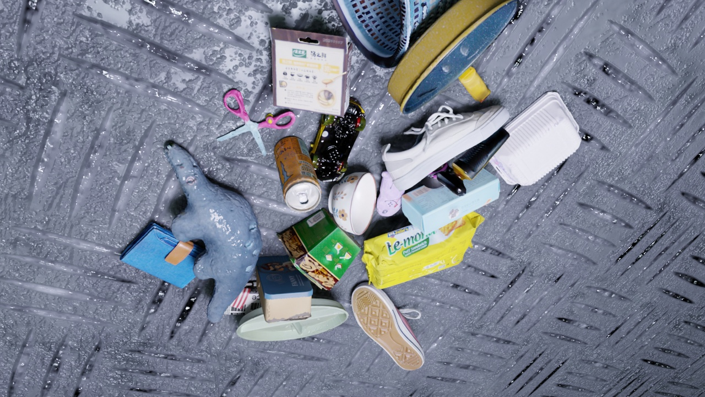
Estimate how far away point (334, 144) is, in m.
0.837
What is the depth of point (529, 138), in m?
0.933
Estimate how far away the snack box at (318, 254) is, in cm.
95.1
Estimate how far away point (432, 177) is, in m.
0.920
